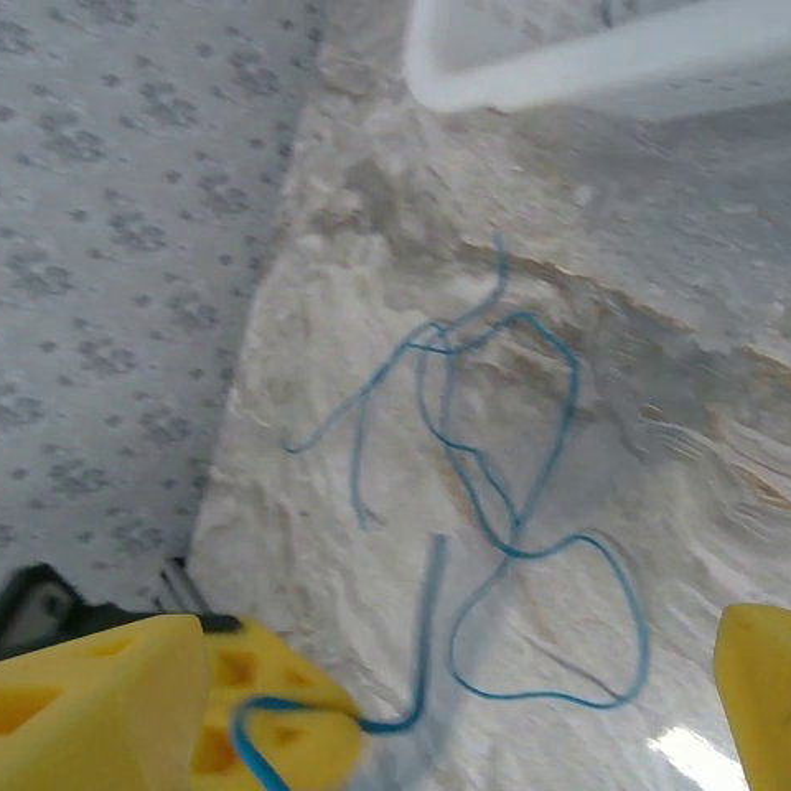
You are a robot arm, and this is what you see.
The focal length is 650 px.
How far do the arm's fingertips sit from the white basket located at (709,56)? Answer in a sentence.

Measured from the fingertips, the white basket located at (709,56) is 5.4 in away.

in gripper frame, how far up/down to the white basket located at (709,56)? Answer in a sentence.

For the arm to point straight at the white basket located at (709,56), its up/down shift in the gripper's own frame is 3.1 in up.

